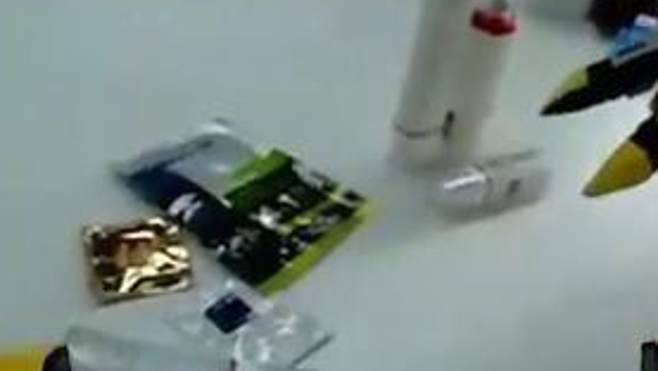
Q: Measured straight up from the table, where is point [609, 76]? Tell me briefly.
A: Its height is 12.2 centimeters.
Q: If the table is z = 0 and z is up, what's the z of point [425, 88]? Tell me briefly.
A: Its height is 7.3 centimeters.
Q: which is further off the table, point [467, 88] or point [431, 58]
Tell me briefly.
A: Point [431, 58] is higher.
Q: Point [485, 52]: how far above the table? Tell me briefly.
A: It's 10.1 centimeters up.
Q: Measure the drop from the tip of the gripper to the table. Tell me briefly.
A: I'd estimate 11.7 centimeters.
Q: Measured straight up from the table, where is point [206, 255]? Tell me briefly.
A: It's 0.0 centimeters up.
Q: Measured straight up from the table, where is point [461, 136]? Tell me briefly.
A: It's 2.6 centimeters up.
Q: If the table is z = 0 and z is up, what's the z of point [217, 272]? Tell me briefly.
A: Its height is 0.0 centimeters.
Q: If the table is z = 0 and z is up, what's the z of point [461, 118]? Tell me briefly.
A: Its height is 4.1 centimeters.
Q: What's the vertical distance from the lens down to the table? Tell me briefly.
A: The camera is at 22.4 centimeters.
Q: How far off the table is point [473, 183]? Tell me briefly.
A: It's 2.5 centimeters up.
